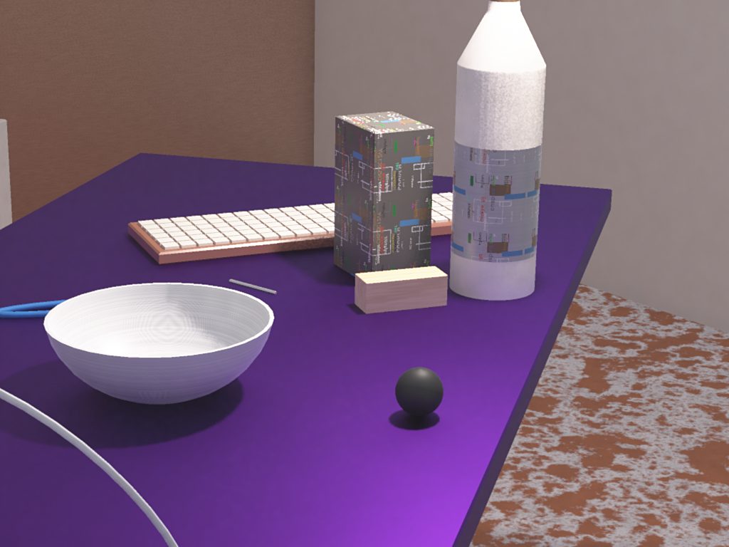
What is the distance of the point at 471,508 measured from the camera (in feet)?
3.605

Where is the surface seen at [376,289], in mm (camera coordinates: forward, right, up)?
(1497, 12, -16)

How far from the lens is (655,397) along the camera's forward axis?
364.4cm

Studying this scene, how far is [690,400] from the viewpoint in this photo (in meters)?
3.626

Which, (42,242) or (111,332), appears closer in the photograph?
(111,332)

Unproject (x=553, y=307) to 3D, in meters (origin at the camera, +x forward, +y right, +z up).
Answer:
(1.531, 0.189, -0.034)

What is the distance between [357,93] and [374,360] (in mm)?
3828

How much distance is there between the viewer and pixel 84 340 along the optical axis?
1334 mm

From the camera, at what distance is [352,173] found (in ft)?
5.211

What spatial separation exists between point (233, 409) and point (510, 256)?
1.294 ft

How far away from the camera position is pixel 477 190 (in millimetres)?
1521

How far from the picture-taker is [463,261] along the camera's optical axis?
5.090 ft

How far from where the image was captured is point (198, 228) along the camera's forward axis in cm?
172.5

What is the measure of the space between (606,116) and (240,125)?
4.605 ft

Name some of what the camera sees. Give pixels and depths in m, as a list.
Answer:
- block [401,290]: 1.507 m
- box [382,192]: 1.554 m

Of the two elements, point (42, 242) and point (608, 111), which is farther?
point (608, 111)

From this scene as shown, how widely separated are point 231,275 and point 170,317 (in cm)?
24.0

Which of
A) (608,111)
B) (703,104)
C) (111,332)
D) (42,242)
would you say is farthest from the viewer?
(608,111)
